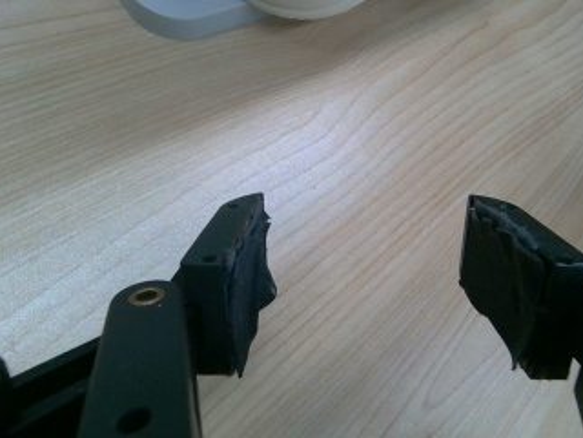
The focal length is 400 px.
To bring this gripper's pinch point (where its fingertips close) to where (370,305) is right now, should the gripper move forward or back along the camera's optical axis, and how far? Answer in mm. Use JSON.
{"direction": "forward", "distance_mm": 53}

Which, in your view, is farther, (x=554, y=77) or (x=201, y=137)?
(x=554, y=77)

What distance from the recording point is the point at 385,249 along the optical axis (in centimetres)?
17.4

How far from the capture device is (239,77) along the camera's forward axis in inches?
7.19

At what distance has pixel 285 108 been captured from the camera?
0.604ft

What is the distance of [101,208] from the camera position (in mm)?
147

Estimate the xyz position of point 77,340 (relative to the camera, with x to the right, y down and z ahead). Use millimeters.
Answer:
(-68, 39, 132)

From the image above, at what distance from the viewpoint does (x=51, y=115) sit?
0.504 feet

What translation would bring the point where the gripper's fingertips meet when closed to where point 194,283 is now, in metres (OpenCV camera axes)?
(-0.038, 0.010, -0.035)

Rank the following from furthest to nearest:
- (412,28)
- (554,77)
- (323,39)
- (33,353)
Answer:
(554,77) > (412,28) > (323,39) > (33,353)

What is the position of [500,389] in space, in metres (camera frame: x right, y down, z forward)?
(0.093, 0.076, 0.167)

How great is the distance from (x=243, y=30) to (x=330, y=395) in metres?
0.167

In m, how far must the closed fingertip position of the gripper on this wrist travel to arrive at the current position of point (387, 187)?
0.082

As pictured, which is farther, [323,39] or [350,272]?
[323,39]

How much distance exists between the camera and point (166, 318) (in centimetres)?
6.6

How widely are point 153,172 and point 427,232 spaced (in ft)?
0.402

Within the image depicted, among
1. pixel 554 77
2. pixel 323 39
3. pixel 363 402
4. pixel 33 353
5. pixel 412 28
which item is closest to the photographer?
pixel 33 353

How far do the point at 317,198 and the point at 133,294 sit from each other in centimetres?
11.0

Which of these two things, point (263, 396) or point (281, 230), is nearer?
point (263, 396)

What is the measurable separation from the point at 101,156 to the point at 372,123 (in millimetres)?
122

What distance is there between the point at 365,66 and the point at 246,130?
0.080 meters

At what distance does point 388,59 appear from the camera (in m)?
0.215

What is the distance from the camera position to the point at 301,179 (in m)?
0.174

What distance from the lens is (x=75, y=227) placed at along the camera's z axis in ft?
0.468

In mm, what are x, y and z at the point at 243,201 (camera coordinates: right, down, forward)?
(-12, -4, 100)

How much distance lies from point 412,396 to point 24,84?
7.50 inches

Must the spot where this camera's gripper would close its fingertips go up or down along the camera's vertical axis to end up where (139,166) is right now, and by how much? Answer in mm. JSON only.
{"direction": "up", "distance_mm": 22}
